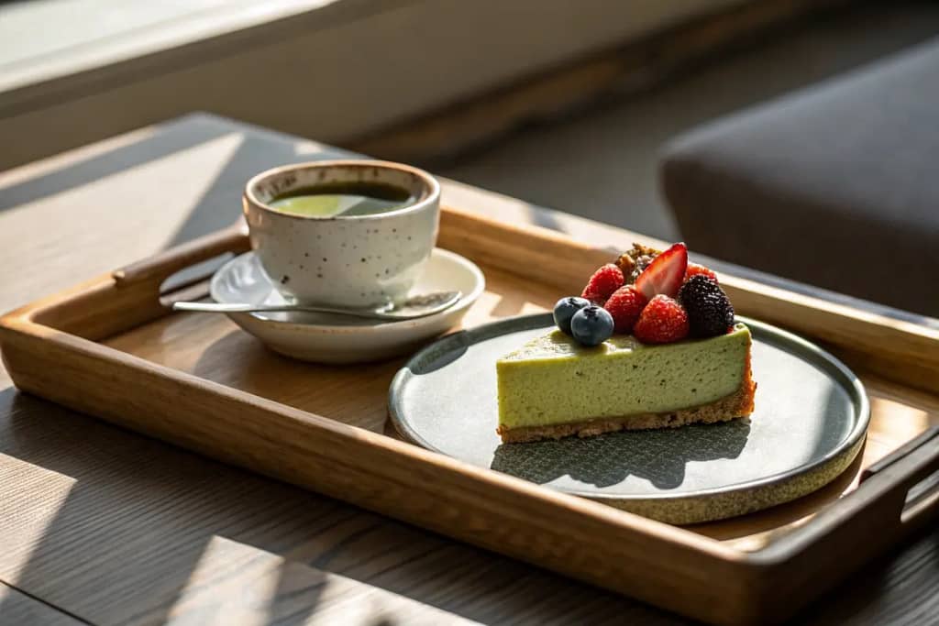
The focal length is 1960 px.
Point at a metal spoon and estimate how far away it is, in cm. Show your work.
Location: (384, 311)
Opposite edges: (172, 308), (460, 297)
Size in pixels = sqrt((460 - 172)^2 + (308 - 297)^2) = 288 px
Physical size: about 14.0 cm
Distance from the camera = focal length * physical size / size in pixels = 1960 * 14.0 / 288 = 95.3 cm
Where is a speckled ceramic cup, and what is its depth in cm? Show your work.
Location: (343, 239)
Opposite edges: (250, 234), (435, 236)
Size in pixels = sqrt((435 - 250)^2 + (236 - 234)^2) = 185 px
Physical size: about 8.9 cm
Distance from the camera = focal length * physical size / size in pixels = 1960 * 8.9 / 185 = 94.3 cm
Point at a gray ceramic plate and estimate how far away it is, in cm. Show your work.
Location: (648, 460)
Opposite edges: (389, 407), (858, 444)
Size in pixels = sqrt((858 - 389)^2 + (444 - 407)^2) = 470 px
Physical size: about 20.1 cm
Distance from the camera = focal length * physical size / size in pixels = 1960 * 20.1 / 470 = 83.8 cm
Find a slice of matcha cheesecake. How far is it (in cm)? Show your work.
Location: (631, 354)
Opposite edges: (500, 400), (734, 320)
Size in pixels = sqrt((734 - 500)^2 + (400 - 320)^2) = 247 px
Physical size: about 10.8 cm
Distance from the camera = focal length * physical size / size in pixels = 1960 * 10.8 / 247 = 85.7 cm
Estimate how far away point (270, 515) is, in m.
0.821
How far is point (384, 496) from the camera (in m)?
0.809
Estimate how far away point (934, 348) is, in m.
0.892
